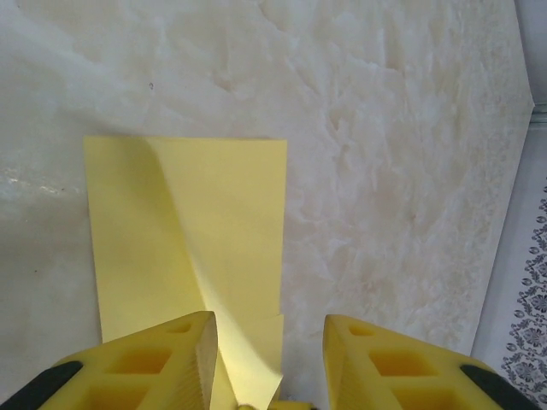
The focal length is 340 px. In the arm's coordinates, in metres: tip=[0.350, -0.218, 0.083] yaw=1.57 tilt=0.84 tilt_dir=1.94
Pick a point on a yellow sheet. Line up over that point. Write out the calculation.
Yellow sheet: pixel (186, 209)
Where the gripper would land: (152, 269)
Gap right in the image ≈ 0.017 m
Gap up in the image ≈ 0.023 m
Image right, in the arm's axes = (cos(yaw), sin(yaw)) = (cos(1.57), sin(1.57)) = (0.001, 1.000)
Image up, in the arm's axes = (-sin(yaw), cos(yaw)) = (-1.000, 0.001)
Move = gap right × image right + gap up × image up = 0.017 × (0.001, 1.000) + 0.023 × (-1.000, 0.001) = (-0.023, 0.017) m
Target = tip + move = (0.350, -0.218) + (-0.023, 0.017) = (0.327, -0.201) m
Length of the move = √((-0.023)² + 0.017²) = 0.029 m
Lined up before the move (within 0.02 m)? 0.029 ≥ 0.02, so no
